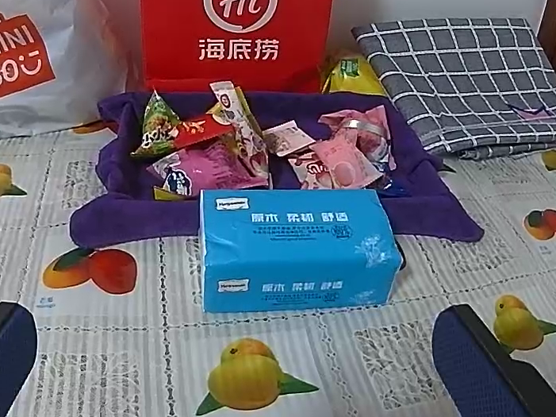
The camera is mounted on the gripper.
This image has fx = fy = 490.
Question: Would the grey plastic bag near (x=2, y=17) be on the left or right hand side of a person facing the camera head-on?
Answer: right

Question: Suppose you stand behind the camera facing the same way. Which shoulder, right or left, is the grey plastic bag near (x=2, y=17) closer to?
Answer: left

